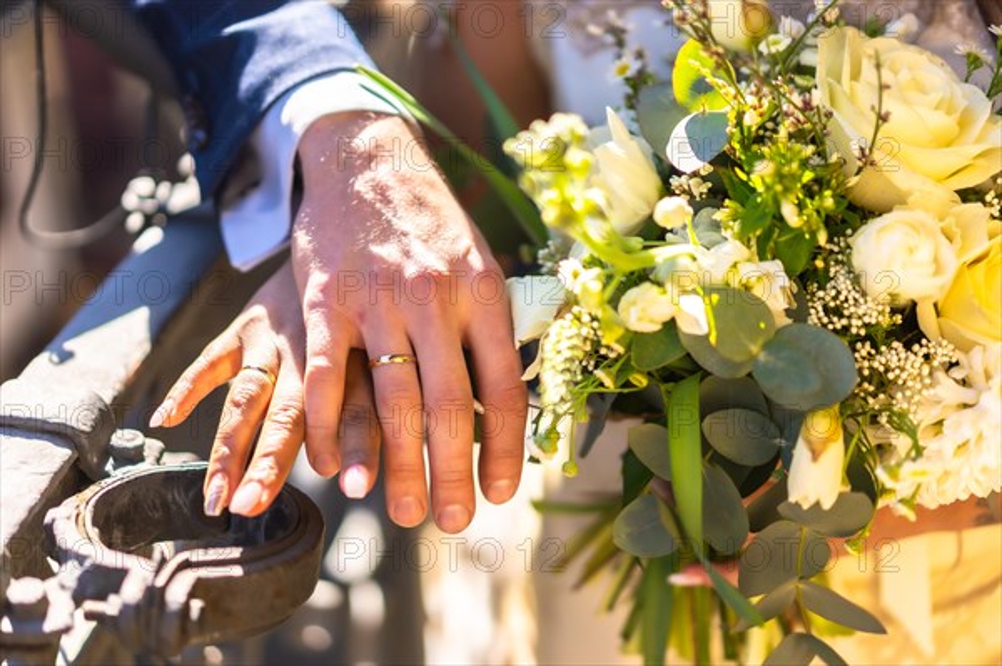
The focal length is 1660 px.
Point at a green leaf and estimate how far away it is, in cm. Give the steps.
Position in the image: (465, 154)
Edge pixels: (356, 67), (548, 232)
Size in the image = √((548 − 356)² + (232 − 67)²) = 253 px
Real size ≈ 12.0 cm
Distance = focal length × real size / size in the image = 1660 × 12.0 / 253 = 78.7 cm
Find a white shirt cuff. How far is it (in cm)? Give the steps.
Position in the image: (278, 162)
Edge pixels: (229, 257), (349, 70)
Size in the image = √((349 − 229)² + (257 − 70)²) = 222 px
Real size ≈ 11.0 cm
Distance = focal length × real size / size in the image = 1660 × 11.0 / 222 = 82.3 cm
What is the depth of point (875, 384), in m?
0.63
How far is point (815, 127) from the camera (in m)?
0.63
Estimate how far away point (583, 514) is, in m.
0.81
